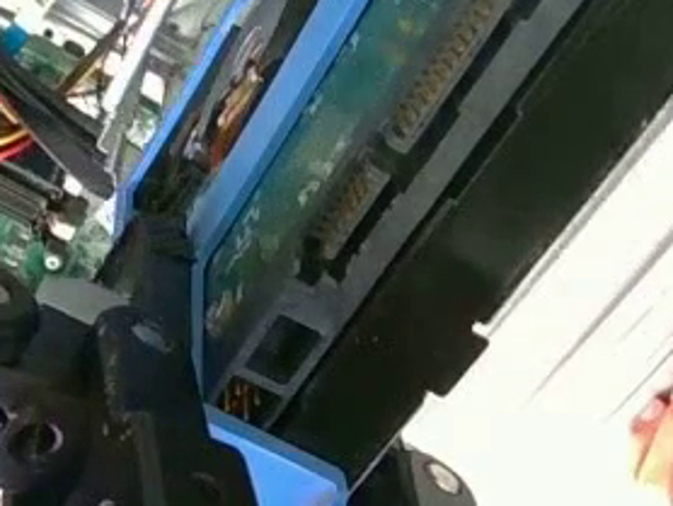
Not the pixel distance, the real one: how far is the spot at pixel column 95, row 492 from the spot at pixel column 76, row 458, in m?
0.010
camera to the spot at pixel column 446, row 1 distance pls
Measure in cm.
11.0
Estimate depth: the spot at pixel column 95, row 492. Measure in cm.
9.6
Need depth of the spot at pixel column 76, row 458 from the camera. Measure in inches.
4.1
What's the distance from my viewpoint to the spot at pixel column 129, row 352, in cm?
10.9
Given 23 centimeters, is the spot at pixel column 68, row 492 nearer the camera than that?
Yep.
